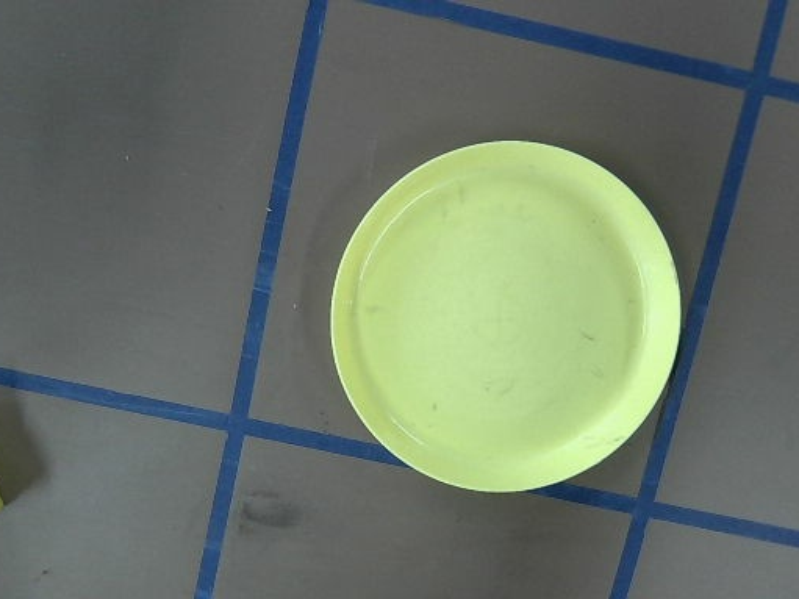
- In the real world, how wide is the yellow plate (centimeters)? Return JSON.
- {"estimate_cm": 18.4}
